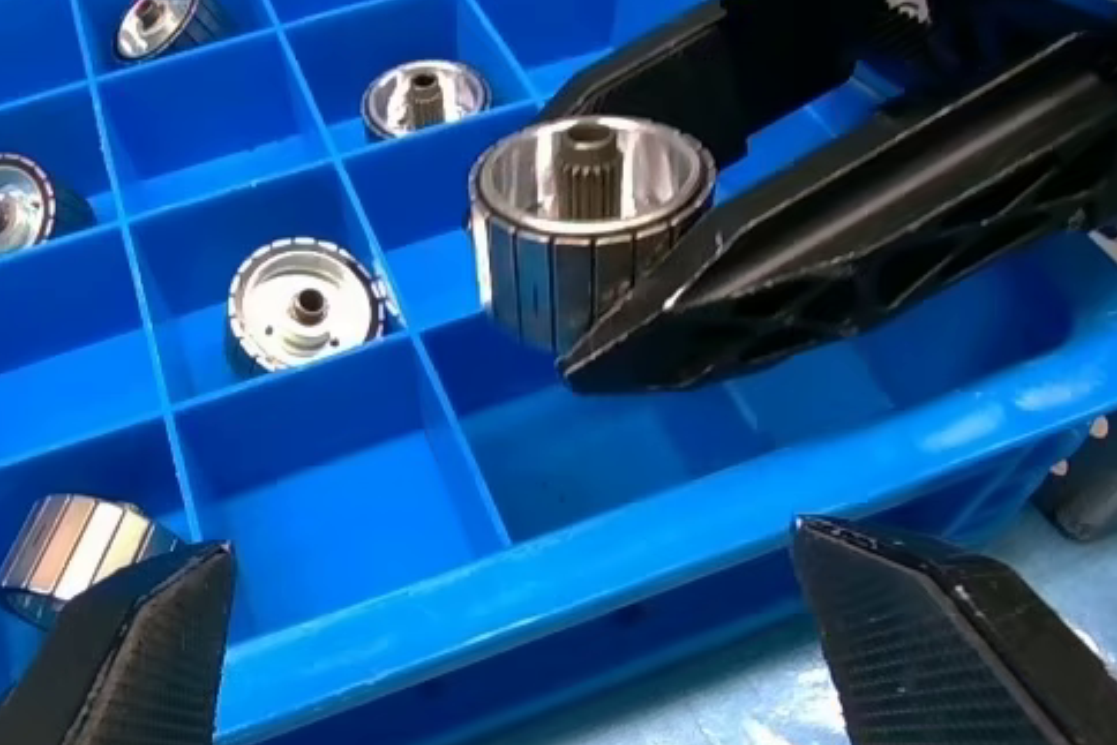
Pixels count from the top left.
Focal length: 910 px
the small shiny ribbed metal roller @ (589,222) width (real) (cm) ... 4
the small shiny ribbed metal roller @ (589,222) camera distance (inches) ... 5
